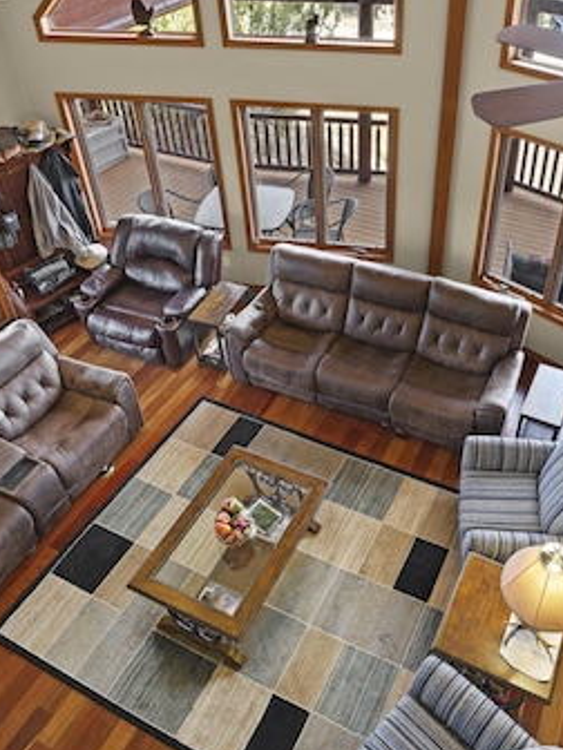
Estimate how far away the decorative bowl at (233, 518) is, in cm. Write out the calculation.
Edge pixels: (233, 497), (233, 546)
Real size ≈ 31.6 cm
Size in pixels = 546 − 497 = 49 px
Focal length ≈ 670 px
Distance from the camera = focal length × real size / size in pixels = 670 × 31.6 / 49 = 432.1 cm
